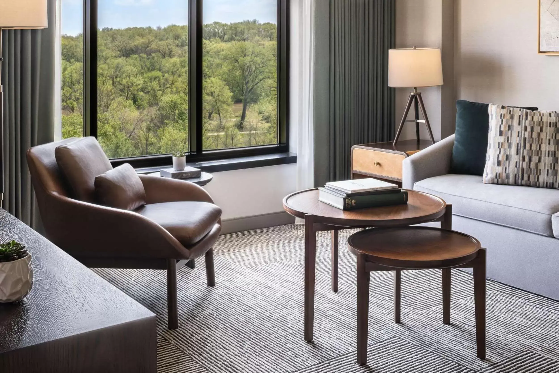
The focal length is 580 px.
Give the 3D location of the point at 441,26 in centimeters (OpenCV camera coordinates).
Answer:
(122, -121, 440)

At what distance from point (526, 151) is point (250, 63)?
214cm

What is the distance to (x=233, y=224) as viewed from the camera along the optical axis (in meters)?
4.32

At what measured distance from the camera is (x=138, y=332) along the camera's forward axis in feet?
4.09

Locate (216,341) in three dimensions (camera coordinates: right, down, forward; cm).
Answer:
(-27, 66, 248)

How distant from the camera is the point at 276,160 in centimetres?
445

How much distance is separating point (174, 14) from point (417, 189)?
2.06m

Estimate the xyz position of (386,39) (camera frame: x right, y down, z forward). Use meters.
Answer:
(0.88, -1.21, 4.79)

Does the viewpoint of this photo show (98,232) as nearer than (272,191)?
Yes

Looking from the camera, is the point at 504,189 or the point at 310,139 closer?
the point at 504,189

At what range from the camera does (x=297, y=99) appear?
14.7ft

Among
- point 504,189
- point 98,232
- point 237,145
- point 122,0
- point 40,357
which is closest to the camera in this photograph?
point 40,357

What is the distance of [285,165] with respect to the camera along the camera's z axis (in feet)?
14.9

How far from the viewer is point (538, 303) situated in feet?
9.41

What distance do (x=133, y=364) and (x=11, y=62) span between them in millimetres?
2529

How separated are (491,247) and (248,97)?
219cm

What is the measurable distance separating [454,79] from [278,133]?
1.44m

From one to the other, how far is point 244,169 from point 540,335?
7.86 feet

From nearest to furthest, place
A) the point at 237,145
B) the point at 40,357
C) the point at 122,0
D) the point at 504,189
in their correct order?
the point at 40,357 < the point at 504,189 < the point at 122,0 < the point at 237,145

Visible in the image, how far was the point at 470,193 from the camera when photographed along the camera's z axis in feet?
10.7

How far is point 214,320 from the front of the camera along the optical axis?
2691 millimetres

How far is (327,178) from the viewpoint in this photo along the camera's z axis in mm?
4598

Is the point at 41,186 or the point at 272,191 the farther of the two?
the point at 272,191
